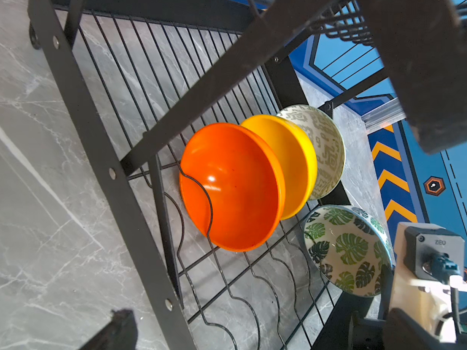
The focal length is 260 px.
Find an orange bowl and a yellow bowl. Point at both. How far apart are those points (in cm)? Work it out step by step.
Orange bowl: pixel (230, 159), depth ≈ 25.0 cm
Yellow bowl: pixel (290, 145), depth ≈ 25.2 cm
Offset across the image ≈ 6.1 cm
Depth offset = 25.2 − 25.0 = 0.2 cm
Straight-line distance = √(offset across the image² + depth offset²) = √(6.1² + 0.2²) = 6.1 cm
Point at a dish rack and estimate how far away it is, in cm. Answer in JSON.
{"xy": [186, 50], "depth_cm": 32.7}
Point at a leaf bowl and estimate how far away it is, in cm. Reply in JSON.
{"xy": [346, 238], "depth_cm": 36.6}
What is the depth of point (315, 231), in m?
0.37
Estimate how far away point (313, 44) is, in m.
0.51
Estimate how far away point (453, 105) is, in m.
0.06
